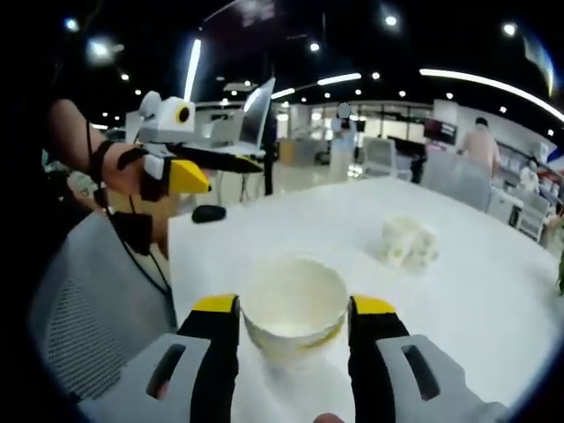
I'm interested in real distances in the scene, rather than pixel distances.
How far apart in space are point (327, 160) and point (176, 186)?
219.21 inches

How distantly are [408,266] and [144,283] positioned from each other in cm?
43.5

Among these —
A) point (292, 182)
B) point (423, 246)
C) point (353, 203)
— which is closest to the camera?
point (423, 246)

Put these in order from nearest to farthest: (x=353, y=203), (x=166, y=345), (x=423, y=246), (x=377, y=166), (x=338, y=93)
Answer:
(x=166, y=345)
(x=423, y=246)
(x=353, y=203)
(x=377, y=166)
(x=338, y=93)

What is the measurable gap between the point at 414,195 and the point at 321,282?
0.85 m

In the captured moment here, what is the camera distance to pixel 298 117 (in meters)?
5.62

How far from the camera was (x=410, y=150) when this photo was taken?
4077 millimetres

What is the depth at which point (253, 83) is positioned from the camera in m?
4.35

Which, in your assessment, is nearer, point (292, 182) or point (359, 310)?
point (359, 310)

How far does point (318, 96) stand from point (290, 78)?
1421mm

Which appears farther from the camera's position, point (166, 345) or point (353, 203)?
point (353, 203)

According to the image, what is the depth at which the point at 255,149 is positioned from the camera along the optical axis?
1.851 ft

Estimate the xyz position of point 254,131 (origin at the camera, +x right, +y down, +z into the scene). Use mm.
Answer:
(-123, -273, 568)

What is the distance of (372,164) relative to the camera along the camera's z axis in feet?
6.77

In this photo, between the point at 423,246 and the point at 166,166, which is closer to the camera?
the point at 166,166

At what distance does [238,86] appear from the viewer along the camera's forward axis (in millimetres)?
4442

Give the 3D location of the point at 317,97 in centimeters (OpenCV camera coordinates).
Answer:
(87.5, -390.5, 533.0)

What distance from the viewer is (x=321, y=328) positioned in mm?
84

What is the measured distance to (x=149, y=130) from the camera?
0.18 metres

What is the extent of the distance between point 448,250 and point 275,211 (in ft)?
1.59

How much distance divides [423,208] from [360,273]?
50.6 centimetres

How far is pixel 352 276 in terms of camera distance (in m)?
0.29

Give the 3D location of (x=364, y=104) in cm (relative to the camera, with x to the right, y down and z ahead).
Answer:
(243.5, -367.4, 513.1)
